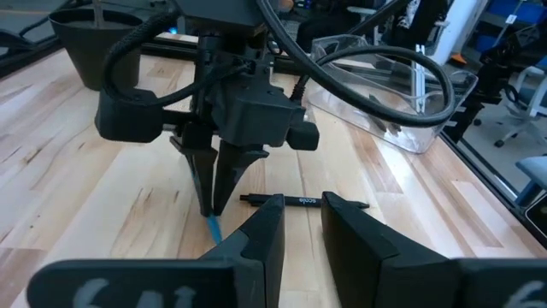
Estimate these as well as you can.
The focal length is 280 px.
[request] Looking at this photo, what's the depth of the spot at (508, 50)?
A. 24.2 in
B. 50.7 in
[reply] A.
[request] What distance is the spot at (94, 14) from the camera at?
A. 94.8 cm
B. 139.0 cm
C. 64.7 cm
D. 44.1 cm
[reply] D.
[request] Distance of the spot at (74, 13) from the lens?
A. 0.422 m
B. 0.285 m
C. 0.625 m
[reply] A.
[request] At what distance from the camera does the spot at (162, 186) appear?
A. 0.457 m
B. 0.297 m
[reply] B.
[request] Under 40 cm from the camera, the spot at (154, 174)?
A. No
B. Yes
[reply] B.
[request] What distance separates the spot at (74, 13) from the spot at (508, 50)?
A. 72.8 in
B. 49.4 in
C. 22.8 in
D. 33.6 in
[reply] D.
